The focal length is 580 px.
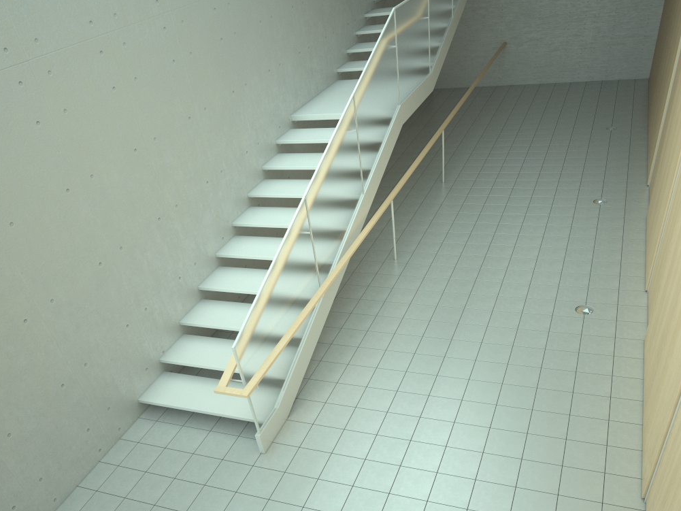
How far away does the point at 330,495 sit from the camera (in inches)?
177

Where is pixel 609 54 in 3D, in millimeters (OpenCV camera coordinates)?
(5727, -4061, 14055)

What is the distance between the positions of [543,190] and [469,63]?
6.57 meters

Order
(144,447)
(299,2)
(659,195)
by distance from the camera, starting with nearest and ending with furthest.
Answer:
(144,447)
(659,195)
(299,2)

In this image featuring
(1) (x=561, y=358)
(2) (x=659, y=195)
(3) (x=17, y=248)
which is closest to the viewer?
(3) (x=17, y=248)

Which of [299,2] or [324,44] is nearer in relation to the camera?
[299,2]

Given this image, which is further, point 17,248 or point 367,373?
point 367,373

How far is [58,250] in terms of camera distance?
4964 mm

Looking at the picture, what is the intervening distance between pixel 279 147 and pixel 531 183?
4.03m

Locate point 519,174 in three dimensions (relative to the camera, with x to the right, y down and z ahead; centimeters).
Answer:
(291, -124, 1018)

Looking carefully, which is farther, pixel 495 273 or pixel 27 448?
pixel 495 273

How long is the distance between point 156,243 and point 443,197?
5.11m

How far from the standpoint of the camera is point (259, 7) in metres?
7.97

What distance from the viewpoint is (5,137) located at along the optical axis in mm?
4605

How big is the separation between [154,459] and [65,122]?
2909 mm

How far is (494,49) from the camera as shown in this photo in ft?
48.7

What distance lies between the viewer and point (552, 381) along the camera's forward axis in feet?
17.9

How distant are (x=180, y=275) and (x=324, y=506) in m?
3.16

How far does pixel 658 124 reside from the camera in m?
9.09

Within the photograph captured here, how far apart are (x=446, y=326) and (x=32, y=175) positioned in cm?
417

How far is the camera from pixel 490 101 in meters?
14.1

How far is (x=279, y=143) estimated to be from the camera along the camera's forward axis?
330 inches

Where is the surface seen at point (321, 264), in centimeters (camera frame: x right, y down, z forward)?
(-19, 10, 611)
